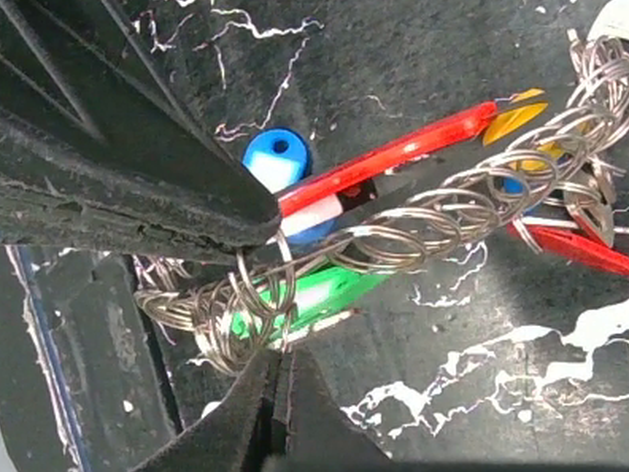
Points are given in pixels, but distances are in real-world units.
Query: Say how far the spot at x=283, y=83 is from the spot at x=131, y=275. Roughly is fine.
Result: roughly 11 centimeters
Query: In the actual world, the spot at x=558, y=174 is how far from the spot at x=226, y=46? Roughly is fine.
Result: roughly 15 centimeters
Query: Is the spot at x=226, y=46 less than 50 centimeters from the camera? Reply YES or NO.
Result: YES
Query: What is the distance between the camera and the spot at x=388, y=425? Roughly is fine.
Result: roughly 24 centimeters
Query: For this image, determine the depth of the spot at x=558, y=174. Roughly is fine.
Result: roughly 15 centimeters
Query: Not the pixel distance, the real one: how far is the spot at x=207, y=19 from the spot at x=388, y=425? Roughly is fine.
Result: roughly 17 centimeters
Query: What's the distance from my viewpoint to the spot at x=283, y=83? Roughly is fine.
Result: roughly 25 centimeters
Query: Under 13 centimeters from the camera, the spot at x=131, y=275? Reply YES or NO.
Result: NO
